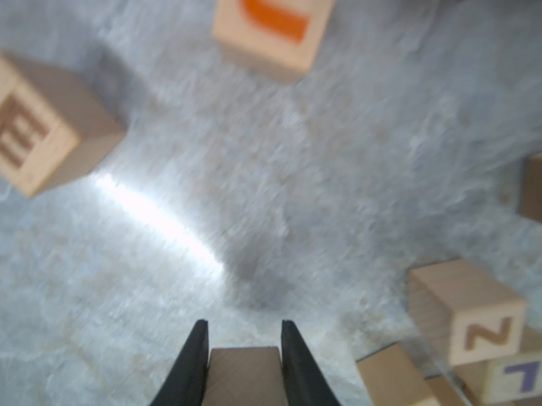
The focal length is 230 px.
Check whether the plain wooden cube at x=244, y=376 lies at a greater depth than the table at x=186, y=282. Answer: No.
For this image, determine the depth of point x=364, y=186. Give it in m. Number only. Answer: 0.112
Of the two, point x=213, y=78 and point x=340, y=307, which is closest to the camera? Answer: point x=213, y=78
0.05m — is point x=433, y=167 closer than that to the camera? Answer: No.
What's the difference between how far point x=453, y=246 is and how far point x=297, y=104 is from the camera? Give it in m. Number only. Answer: 0.031
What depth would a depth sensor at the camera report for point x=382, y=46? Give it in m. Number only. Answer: 0.094
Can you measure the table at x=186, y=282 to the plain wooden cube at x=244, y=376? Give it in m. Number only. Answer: 0.054
